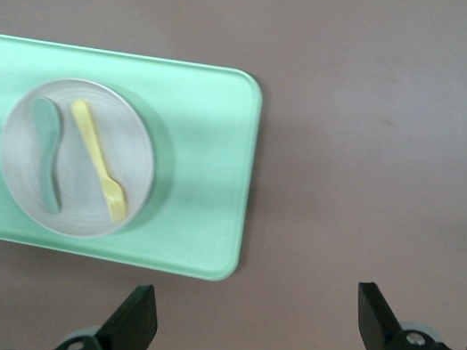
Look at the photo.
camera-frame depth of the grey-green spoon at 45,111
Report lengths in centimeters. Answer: 42.2 cm
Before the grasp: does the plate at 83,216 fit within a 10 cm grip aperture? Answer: no
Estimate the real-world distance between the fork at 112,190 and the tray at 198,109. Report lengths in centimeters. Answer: 15.0 cm
